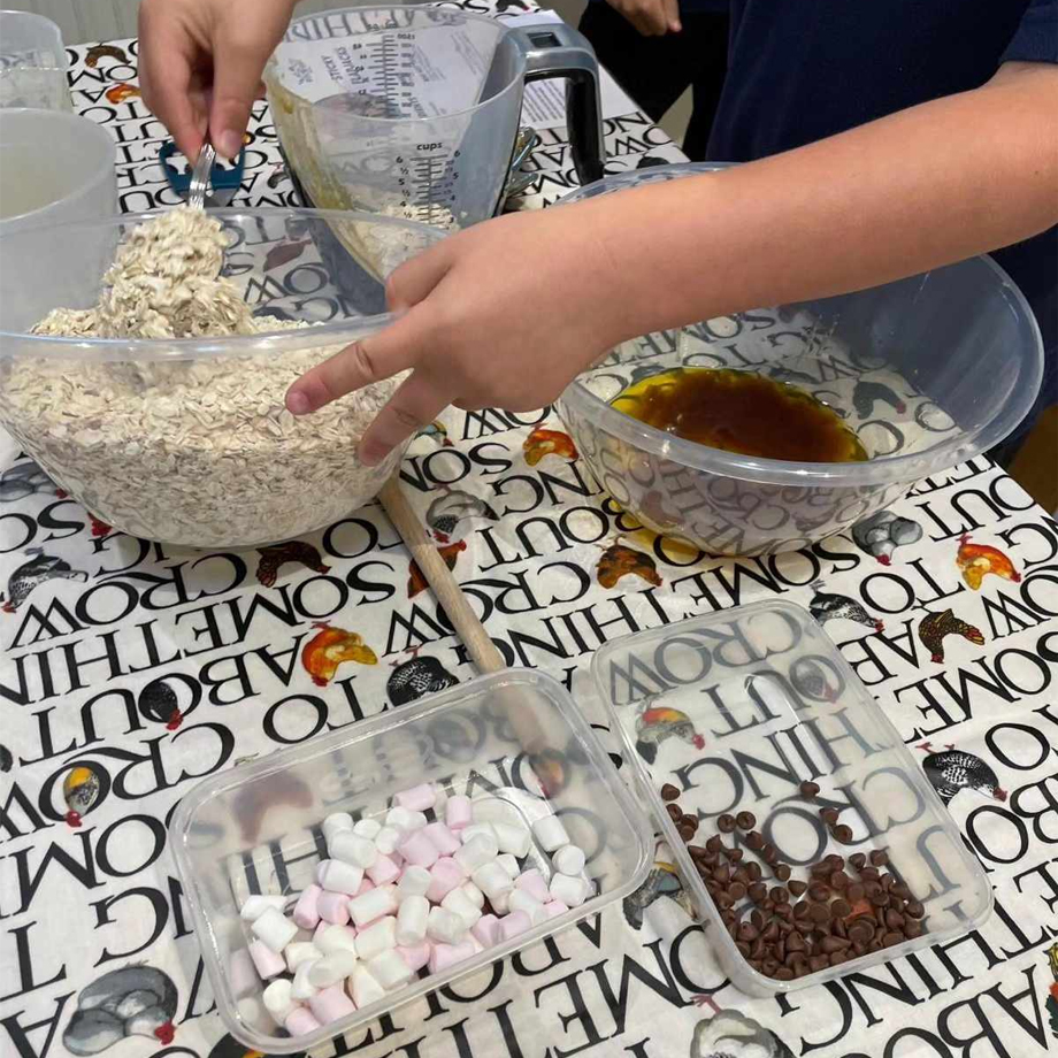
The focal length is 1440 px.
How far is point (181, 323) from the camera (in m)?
0.613
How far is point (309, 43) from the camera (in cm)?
82.3
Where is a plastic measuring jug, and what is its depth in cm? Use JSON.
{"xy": [421, 107], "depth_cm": 85.4}
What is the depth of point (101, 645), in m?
0.651
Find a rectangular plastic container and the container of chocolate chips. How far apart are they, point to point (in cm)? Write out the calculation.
Rectangular plastic container: pixel (363, 780), depth ~ 61.9 cm
Container of chocolate chips: pixel (784, 798), depth ~ 62.5 cm
Offset in the image plane ~ 18.3 cm
Depth offset = 62.5 - 61.9 = 0.6 cm
Total distance = sqrt(offset in the image plane**2 + depth offset**2) = sqrt(18.3**2 + 0.6**2) = 18.3 cm
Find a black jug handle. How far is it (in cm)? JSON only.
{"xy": [580, 87], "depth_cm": 82.9}
